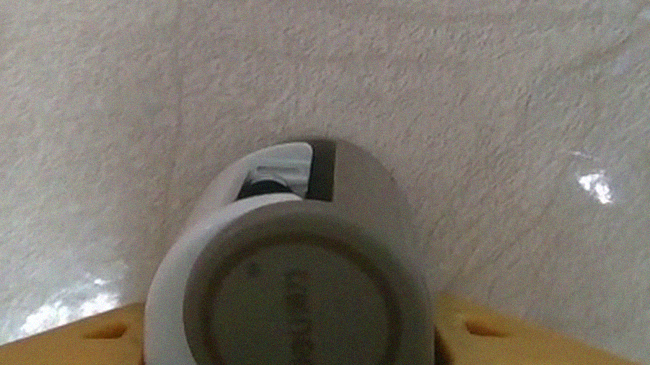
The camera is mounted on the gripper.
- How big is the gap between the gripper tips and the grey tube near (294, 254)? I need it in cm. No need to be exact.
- 3 centimeters
